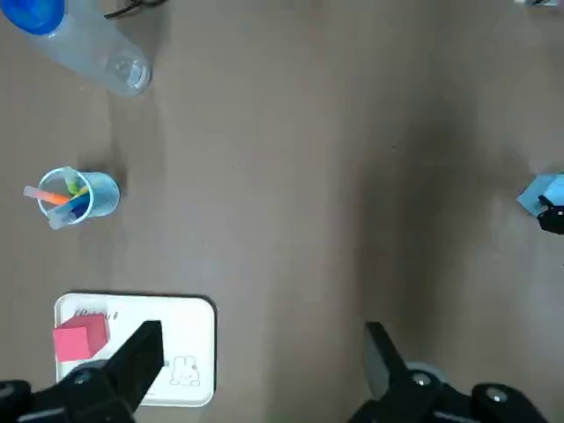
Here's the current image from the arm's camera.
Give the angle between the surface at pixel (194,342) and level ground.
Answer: 1 deg
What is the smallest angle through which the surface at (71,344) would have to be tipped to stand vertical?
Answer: 89 deg
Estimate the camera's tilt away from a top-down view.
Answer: 5 deg
